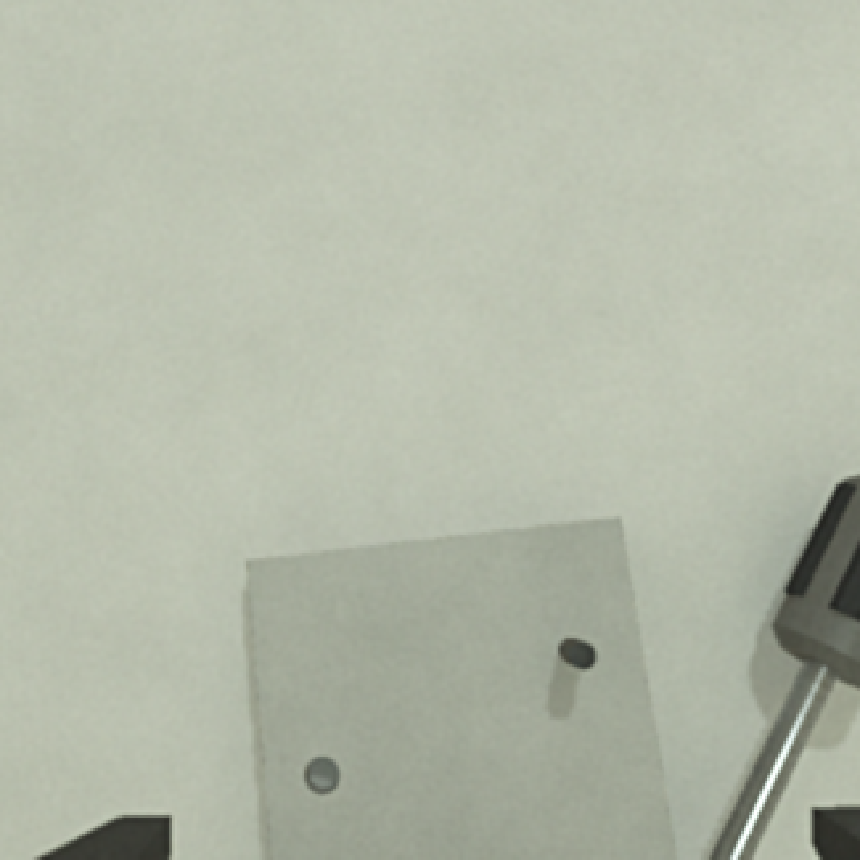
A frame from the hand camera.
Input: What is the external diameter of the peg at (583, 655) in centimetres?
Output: 0.5 cm
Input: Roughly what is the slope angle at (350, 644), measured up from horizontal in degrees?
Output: 0°
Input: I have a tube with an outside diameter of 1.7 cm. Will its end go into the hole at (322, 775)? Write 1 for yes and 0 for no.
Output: 0
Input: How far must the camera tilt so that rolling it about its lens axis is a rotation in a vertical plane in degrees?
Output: 81°
